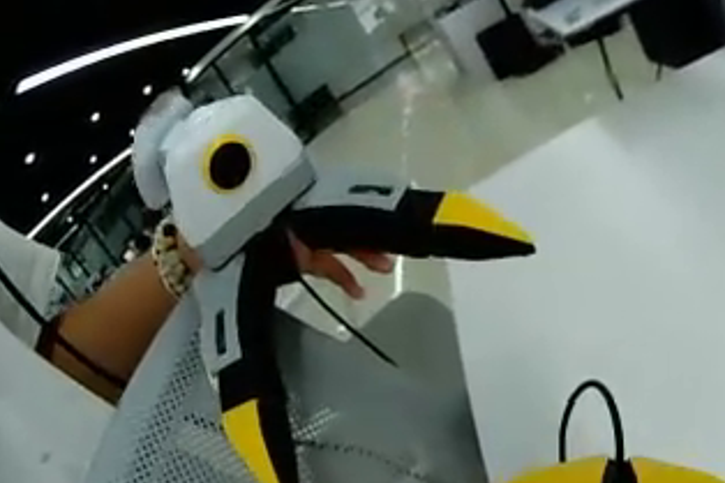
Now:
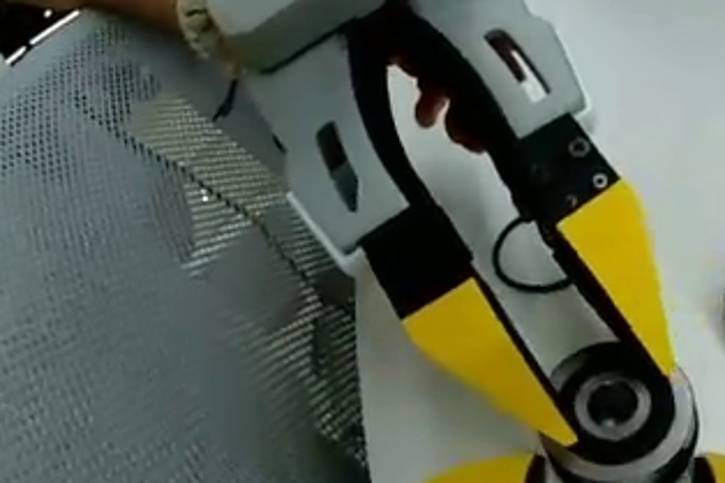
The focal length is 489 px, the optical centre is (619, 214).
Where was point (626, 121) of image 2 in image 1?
[718, 365]
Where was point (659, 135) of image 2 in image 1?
out of view
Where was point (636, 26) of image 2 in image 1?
[702, 222]
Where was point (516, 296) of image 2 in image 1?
out of view
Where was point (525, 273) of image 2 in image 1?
out of view
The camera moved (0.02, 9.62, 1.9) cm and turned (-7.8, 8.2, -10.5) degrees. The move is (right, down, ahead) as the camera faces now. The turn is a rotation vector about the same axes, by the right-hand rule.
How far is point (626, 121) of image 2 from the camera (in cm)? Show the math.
Same point in image 1: (718, 365)
Lens distortion: too large to triangulate
Estimated depth ≈ 23.9 cm
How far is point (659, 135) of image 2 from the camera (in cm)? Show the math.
Same point in image 1: out of view, so can't triangulate
Estimated depth ≈ 22.7 cm
